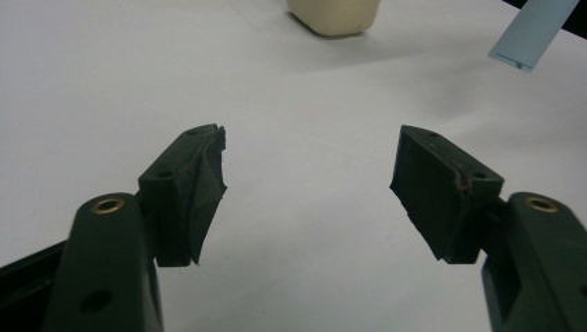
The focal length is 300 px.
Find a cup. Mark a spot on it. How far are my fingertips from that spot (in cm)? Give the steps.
Where the fingertips would meet: pixel (306, 153), depth ≈ 10.8 cm
Cup: pixel (335, 15), depth ≈ 29.4 cm
Ahead = object depth - fingertip depth = 29.4 - 10.8 = 18.6 cm
Right of the fingertips ≈ 3.7 cm
Down from the fingertips ≈ -14.3 cm
Total distance = sqrt(ahead^2 + right^2 + down^2) = sqrt(18.6^2 + 3.7^2 + (-14.3)^2) = 23.8 cm
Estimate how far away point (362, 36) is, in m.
0.333
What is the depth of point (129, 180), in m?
0.157
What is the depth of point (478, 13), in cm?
47.5
